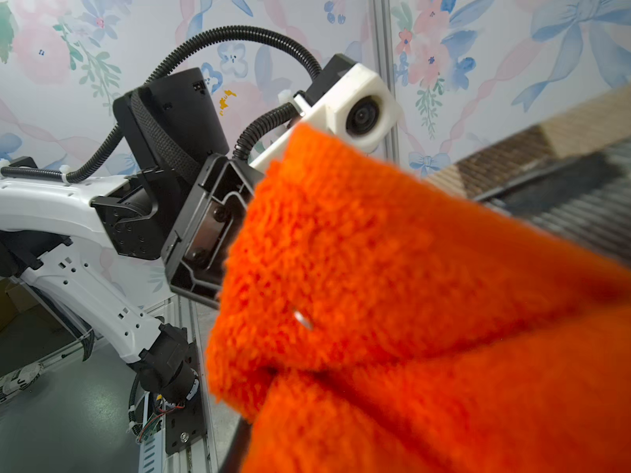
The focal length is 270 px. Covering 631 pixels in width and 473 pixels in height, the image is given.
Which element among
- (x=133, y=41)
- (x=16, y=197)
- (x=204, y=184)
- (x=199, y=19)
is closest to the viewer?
(x=204, y=184)

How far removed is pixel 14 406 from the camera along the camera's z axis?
53.3 centimetres

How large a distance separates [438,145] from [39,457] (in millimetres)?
1094

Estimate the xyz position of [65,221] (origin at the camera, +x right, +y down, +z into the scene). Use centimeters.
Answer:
(-24.6, -1.4, 23.3)

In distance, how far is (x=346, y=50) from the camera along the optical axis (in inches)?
28.43

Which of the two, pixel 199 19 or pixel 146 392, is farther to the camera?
pixel 199 19

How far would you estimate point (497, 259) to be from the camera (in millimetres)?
55

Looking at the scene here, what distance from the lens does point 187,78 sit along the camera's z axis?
0.170 m

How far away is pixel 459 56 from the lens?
2.041 ft

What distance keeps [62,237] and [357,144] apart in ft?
1.353

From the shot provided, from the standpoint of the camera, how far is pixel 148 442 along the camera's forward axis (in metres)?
0.429

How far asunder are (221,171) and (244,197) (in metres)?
0.022

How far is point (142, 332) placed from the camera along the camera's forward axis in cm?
39.7

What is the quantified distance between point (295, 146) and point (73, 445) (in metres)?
0.704

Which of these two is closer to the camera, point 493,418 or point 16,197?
point 493,418

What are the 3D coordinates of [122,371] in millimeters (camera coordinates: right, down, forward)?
(-442, 287, 555)

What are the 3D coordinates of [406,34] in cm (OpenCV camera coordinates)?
(22.5, -47.6, 70.2)

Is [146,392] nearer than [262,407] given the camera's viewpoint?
No

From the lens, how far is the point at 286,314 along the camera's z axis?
58 millimetres

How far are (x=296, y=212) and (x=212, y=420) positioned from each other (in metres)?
0.523

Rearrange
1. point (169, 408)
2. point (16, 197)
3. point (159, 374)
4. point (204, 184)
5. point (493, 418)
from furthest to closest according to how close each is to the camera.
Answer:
point (169, 408), point (159, 374), point (16, 197), point (204, 184), point (493, 418)

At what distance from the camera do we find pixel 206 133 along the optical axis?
187 millimetres

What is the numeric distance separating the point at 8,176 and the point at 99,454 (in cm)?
45.6
